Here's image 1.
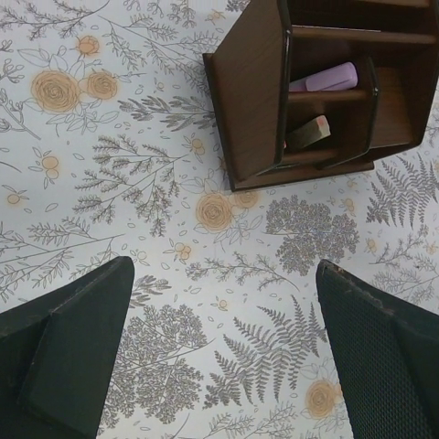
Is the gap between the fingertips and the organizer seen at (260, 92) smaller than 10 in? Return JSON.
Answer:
{"answer": true}
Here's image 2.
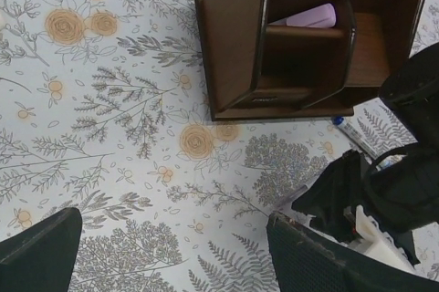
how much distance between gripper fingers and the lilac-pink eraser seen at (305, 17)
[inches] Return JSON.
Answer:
{"answer_in": 11.6}
